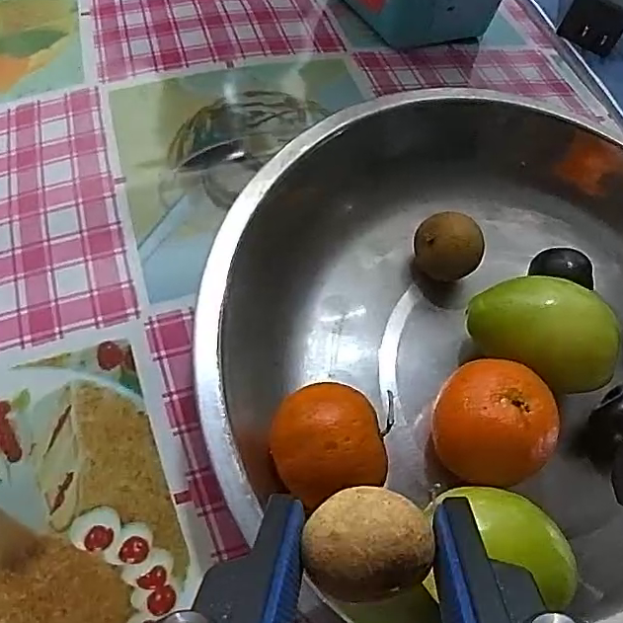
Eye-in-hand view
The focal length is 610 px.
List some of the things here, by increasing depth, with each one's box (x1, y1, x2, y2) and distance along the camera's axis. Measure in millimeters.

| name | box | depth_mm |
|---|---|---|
| green fruit | [424, 487, 578, 610] | 153 |
| green fruit | [467, 275, 621, 393] | 185 |

